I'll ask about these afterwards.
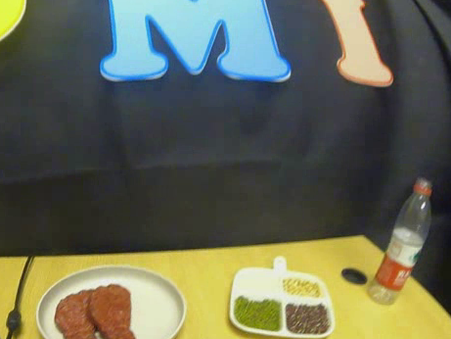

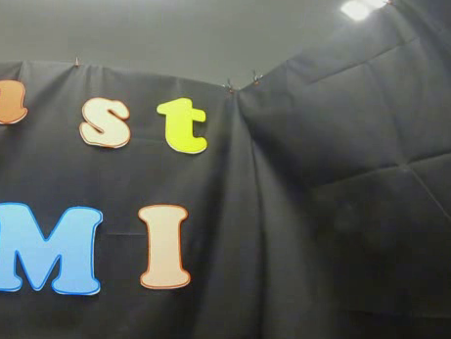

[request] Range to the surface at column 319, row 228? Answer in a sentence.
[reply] In this image, the depth of the surface at column 319, row 228 is roughly 89.9 centimetres.
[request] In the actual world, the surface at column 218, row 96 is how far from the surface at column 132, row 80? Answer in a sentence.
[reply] Between the surface at column 218, row 96 and the surface at column 132, row 80, the distance is 38.6 centimetres.
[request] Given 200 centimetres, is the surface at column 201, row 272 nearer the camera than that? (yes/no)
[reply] Yes
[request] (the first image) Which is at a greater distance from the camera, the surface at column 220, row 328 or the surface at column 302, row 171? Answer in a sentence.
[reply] Between the surface at column 220, row 328 and the surface at column 302, row 171, the object deeper in the scene is the surface at column 302, row 171.
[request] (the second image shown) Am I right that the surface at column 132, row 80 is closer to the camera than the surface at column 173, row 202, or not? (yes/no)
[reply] No
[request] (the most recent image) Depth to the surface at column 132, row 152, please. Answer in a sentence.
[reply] Seen from the camera, the surface at column 132, row 152 lies at a depth of 107.1 centimetres.
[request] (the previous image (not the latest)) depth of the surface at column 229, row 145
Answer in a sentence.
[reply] Relative to the camera, the surface at column 229, row 145 sits at a depth of 59.0 centimetres.
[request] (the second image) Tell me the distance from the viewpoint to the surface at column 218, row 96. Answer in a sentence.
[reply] The surface at column 218, row 96 is at a depth of 141.8 centimetres.
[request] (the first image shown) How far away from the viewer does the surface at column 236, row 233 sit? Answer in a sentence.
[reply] Measured from the camera, the surface at column 236, row 233 is 63.3 centimetres away.
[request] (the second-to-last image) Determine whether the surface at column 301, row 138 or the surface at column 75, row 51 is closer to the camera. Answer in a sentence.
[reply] Checking the surface at column 301, row 138 against the surface at column 75, row 51, the one with less depth is the surface at column 75, row 51.
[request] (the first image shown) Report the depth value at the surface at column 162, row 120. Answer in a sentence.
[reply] As far as I can tell, the surface at column 162, row 120 is 54.1 centimetres from the camera.
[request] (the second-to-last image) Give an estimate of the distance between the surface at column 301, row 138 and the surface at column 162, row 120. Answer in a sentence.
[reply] The surface at column 301, row 138 and the surface at column 162, row 120 are 28.1 centimetres apart.
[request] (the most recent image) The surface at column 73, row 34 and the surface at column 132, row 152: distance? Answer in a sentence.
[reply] A string stretched from the surface at column 73, row 34 to the surface at column 132, row 152 would measure 155.1 centimetres.
